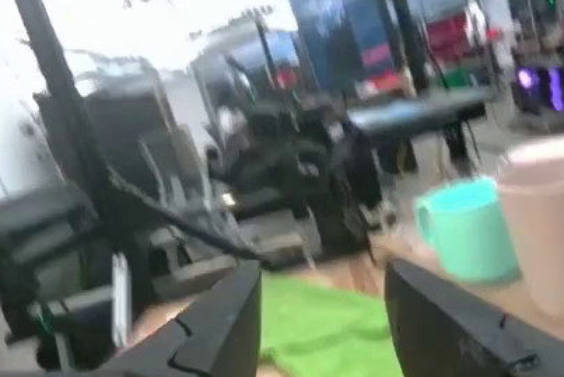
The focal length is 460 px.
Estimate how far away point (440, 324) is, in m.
0.076
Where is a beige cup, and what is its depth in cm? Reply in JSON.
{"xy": [556, 201], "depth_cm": 33.3}
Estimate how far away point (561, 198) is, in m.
0.331
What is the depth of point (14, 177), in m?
3.767
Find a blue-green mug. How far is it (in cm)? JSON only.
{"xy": [461, 222], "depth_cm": 44.7}
